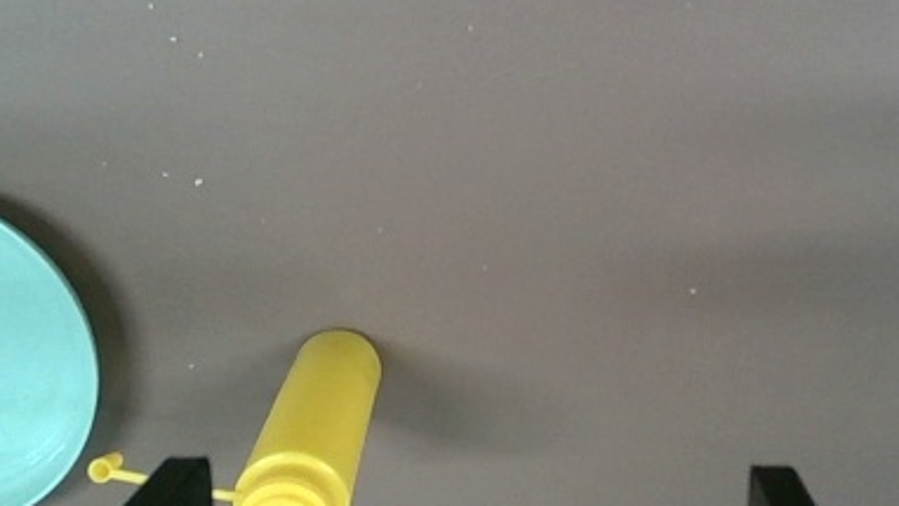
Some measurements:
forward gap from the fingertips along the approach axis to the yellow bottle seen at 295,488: 0.19 meters
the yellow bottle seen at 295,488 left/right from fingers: 0.09 meters left
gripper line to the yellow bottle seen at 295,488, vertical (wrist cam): 0.10 meters down
